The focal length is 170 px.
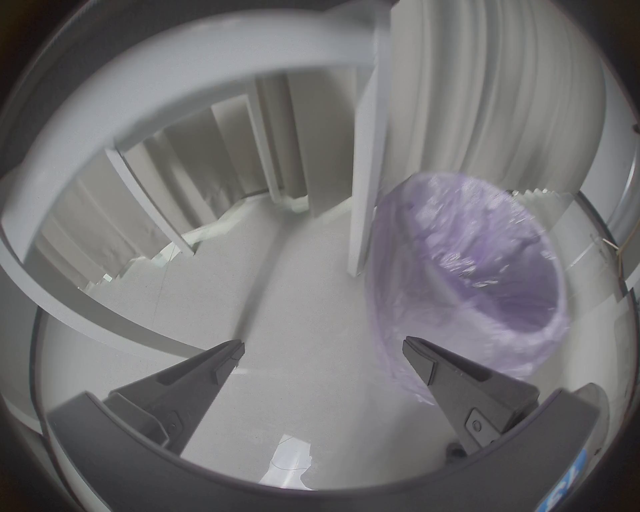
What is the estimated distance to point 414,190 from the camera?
17.9cm

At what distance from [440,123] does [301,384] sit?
0.639 metres

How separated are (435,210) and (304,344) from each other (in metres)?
0.313

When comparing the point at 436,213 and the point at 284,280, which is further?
the point at 284,280

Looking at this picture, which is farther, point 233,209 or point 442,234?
point 233,209

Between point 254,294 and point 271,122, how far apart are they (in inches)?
17.02

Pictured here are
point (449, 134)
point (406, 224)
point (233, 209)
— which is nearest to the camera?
point (406, 224)

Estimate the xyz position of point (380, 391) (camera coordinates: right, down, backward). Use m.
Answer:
(0.109, 0.235, -0.244)

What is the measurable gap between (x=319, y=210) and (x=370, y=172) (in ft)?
0.963

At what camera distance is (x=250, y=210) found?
580 mm

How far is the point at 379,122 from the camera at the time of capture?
0.144 meters

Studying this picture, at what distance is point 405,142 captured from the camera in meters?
0.319

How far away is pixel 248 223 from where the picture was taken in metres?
0.538

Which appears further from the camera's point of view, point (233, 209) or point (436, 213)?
point (233, 209)

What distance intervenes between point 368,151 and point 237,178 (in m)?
0.504

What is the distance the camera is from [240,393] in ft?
0.834

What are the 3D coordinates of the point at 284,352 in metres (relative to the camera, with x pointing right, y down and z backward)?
(-0.066, 0.184, -0.303)

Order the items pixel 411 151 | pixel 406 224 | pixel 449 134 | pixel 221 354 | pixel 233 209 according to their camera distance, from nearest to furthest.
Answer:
1. pixel 221 354
2. pixel 406 224
3. pixel 449 134
4. pixel 411 151
5. pixel 233 209

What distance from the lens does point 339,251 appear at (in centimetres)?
43.7

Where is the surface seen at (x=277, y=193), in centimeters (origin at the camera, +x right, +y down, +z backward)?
(-14.0, -21.6, -56.0)

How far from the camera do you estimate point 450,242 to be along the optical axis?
23.7 centimetres

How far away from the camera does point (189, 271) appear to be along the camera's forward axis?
0.443 meters

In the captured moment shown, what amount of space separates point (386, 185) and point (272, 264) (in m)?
0.365
